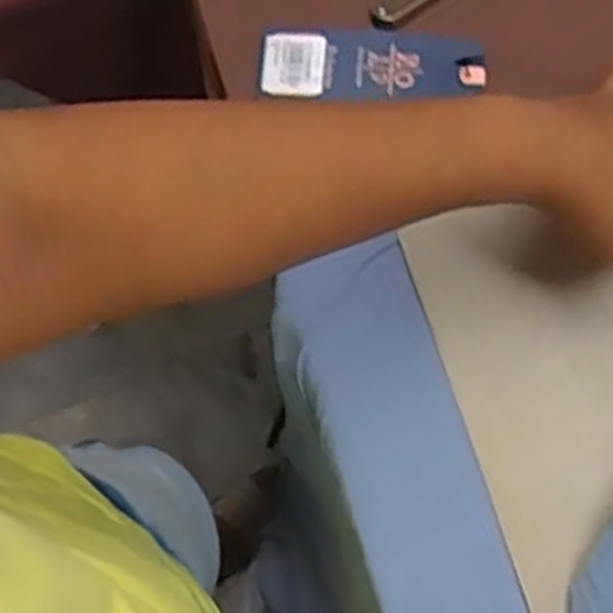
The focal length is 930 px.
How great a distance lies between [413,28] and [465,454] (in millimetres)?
233

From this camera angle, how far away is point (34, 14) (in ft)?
1.847

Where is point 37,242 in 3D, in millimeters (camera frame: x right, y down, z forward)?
(-84, -20, 288)

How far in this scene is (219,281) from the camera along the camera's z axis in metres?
0.347

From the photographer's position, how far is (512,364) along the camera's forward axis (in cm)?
46.8

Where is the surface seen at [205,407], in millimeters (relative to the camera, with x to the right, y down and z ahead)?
(-159, 159, 1462)

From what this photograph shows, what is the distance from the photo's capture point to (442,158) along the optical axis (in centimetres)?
36.2

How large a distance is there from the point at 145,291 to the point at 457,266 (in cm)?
19.8

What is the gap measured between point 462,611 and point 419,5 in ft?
1.050

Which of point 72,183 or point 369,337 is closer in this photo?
point 72,183

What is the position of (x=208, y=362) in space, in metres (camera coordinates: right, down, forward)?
(-0.151, 0.087, 1.424)

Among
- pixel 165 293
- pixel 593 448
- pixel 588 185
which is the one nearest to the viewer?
pixel 165 293

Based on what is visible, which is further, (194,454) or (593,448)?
(194,454)

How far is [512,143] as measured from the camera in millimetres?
374

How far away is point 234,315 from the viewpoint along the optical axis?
1.361m

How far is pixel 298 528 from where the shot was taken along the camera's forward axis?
0.725m

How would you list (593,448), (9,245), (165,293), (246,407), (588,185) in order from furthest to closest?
(246,407) > (593,448) > (588,185) > (165,293) > (9,245)

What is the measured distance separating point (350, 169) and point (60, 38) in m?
0.297

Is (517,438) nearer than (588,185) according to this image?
No

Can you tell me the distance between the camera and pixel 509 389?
46.6 centimetres

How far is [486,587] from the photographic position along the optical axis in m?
0.444

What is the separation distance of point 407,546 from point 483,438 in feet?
0.216
